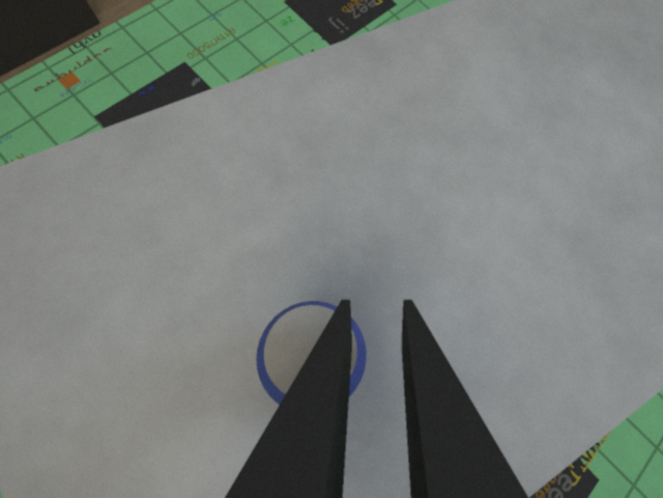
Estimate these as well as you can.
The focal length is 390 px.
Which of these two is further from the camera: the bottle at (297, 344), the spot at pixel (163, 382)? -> The spot at pixel (163, 382)
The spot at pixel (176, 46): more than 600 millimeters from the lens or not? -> No
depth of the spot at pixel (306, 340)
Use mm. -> ~129 millimeters
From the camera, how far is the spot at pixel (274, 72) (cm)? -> ~30.4 centimeters
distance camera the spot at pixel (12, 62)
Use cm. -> ~114.4 centimeters
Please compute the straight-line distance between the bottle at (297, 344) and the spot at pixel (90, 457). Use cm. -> ~17.4 centimeters
